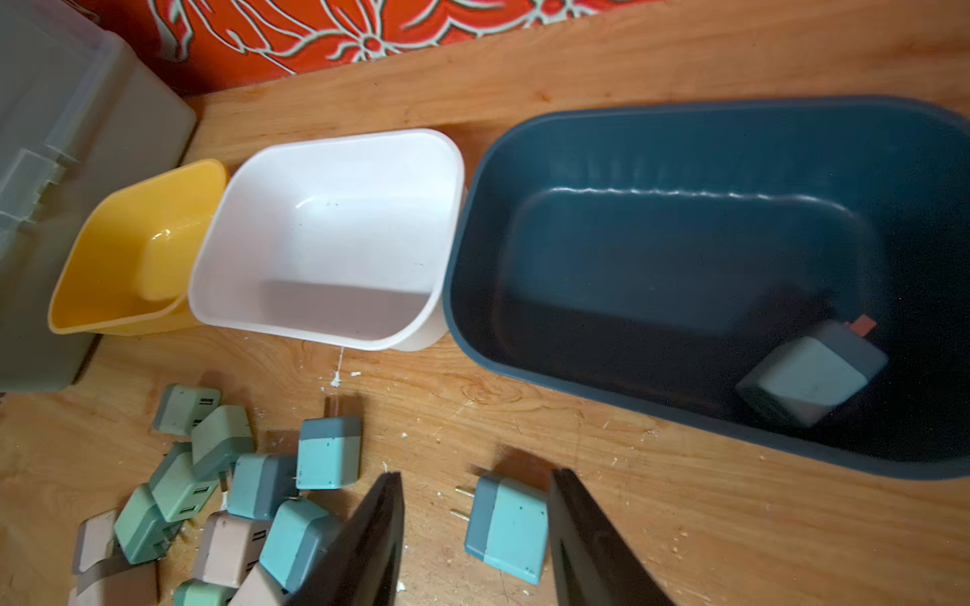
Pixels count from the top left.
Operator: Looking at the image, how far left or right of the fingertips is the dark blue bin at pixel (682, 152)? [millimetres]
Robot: Approximately 131 millimetres to the right.
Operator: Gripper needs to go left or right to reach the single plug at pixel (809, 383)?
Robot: My answer: right.
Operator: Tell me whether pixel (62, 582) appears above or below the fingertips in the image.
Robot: In the image, pixel (62, 582) is below the fingertips.
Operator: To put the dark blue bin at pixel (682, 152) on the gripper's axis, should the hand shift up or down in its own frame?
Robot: Move the gripper up.
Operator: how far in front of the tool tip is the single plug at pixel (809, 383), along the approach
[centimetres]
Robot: That'd be 6 centimetres.
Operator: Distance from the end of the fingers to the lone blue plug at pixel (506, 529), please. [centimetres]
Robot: 13 centimetres from the fingertips.
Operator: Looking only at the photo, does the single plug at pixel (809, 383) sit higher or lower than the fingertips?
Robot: In the photo, the single plug at pixel (809, 383) appears higher than the fingertips.
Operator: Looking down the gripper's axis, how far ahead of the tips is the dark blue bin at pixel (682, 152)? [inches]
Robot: Roughly 7 inches ahead of the tips.
